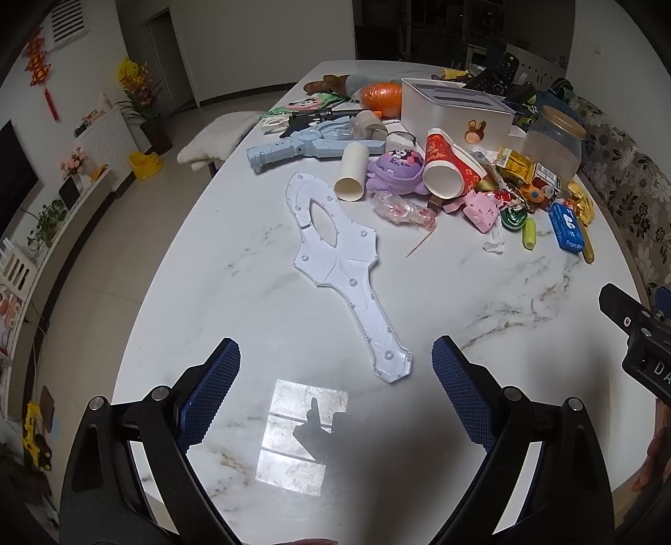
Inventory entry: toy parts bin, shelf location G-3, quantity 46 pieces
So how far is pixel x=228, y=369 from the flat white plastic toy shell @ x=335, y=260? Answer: 193 mm
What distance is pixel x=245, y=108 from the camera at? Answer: 2465 mm
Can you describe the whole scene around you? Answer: You are over a white marble-patterned table in a home, with a white plastic piece lying between two gripper fingers with blue pads. A jumble of toys, paper cups, wrappers and containers is piled toward the far end. Beyond the table are a tiled floor, a long shelf with plants on the left and a floral-patterned seat on the right.
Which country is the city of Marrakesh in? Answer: Marrakesh is in Morocco.
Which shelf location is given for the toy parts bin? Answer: Shelf G-3
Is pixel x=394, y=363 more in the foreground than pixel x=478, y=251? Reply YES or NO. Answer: YES
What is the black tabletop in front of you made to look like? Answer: The tabletop is white, with a marble look.
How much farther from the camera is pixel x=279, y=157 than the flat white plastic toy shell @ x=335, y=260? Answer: 105 mm
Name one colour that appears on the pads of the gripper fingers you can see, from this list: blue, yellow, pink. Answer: Blue
